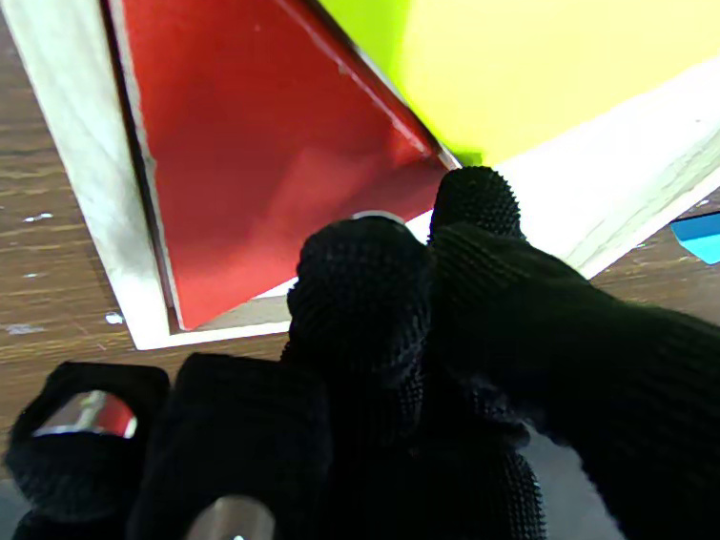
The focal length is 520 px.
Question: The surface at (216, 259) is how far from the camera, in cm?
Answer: Approximately 12.1 cm

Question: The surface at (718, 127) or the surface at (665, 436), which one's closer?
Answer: The surface at (665, 436)

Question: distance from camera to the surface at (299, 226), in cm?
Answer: Approximately 11.7 cm

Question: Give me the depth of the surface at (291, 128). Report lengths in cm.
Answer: Approximately 8.7 cm

